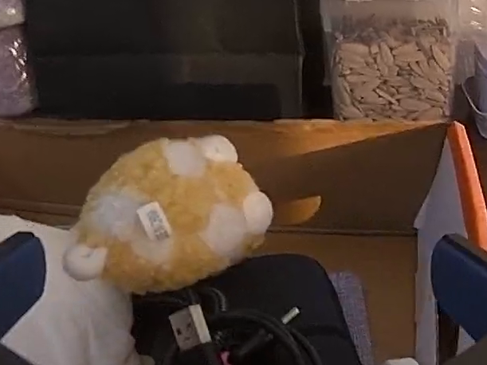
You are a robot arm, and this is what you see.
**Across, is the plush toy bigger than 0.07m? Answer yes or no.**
No

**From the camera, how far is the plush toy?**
0.20m

